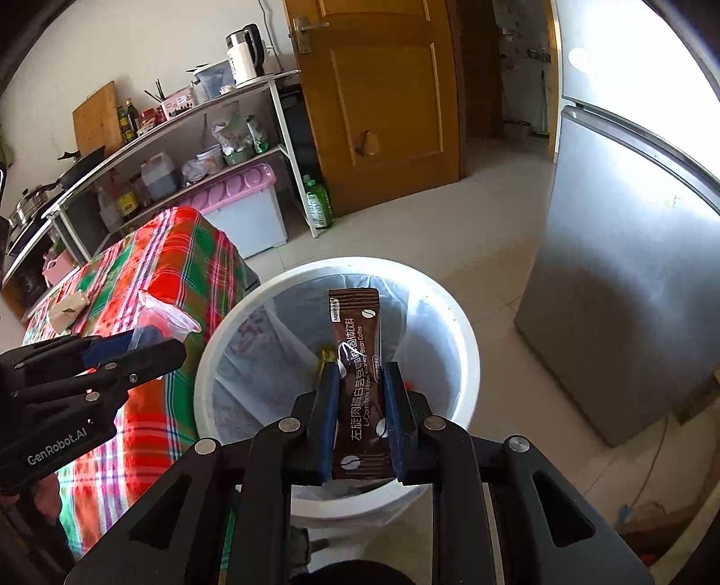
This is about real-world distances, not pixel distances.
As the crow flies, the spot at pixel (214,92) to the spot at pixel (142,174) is 49.3 cm.
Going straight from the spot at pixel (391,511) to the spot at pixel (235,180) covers 129.1 cm.
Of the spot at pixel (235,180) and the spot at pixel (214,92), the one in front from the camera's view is the spot at pixel (214,92).
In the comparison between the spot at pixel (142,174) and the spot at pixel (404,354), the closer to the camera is the spot at pixel (404,354).
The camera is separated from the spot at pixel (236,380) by 25.3 cm.
